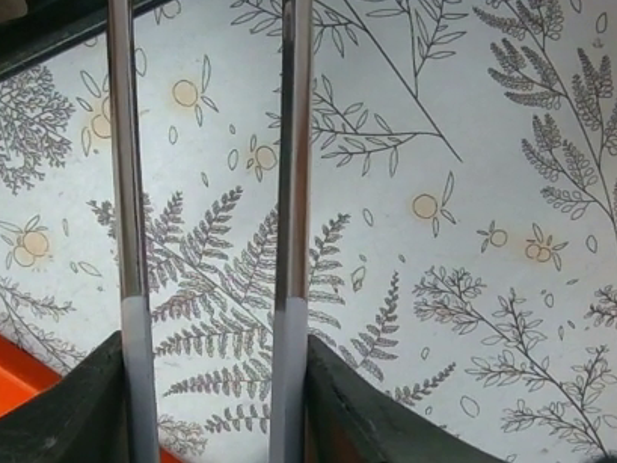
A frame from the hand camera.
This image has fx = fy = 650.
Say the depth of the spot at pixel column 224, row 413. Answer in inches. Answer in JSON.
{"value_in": 10.1}
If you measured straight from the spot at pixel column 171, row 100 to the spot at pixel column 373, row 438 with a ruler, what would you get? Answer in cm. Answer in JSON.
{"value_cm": 15.5}
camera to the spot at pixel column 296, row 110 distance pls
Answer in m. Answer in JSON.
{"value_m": 0.132}
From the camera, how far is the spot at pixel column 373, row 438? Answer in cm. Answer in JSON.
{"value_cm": 8.6}
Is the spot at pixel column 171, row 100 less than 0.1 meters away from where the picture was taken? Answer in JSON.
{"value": false}
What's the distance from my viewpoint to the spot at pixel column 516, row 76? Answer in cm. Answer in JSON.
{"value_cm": 21.3}
